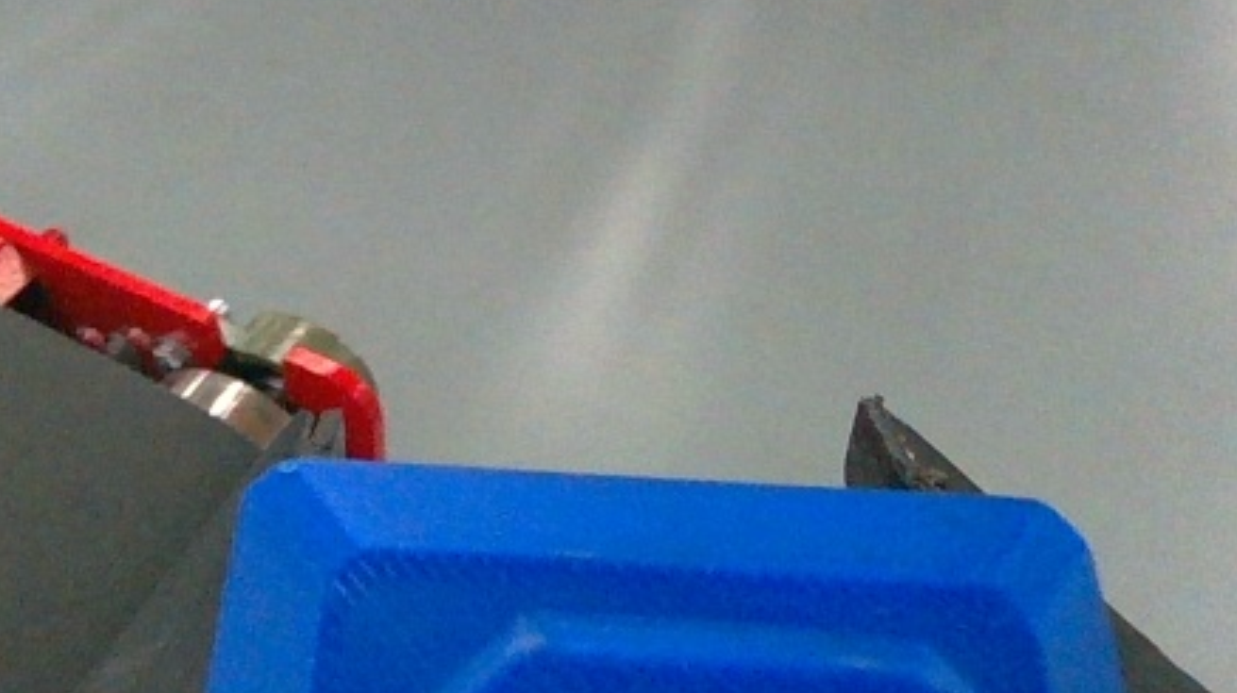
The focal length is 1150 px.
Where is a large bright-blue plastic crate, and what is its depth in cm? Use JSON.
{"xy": [474, 663], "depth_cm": 5.9}
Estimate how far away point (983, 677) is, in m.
0.061
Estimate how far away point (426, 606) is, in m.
0.060
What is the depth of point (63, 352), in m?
0.425
